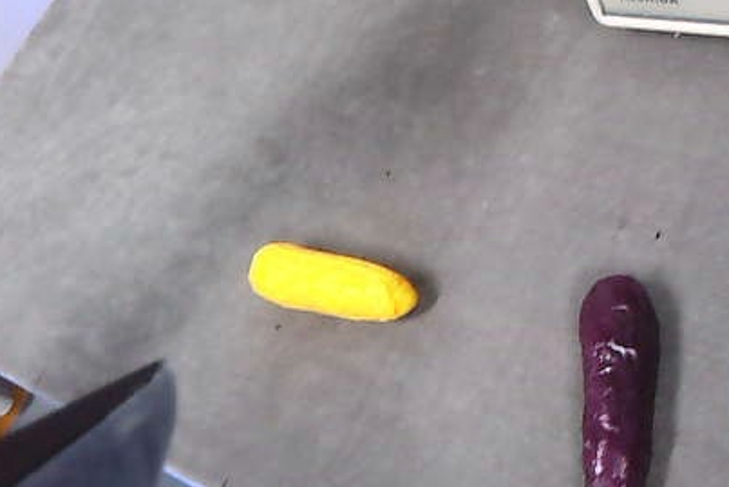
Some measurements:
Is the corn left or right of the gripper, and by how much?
Left: 3.5 inches
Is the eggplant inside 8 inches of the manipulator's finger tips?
No
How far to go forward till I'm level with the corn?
14.6 inches
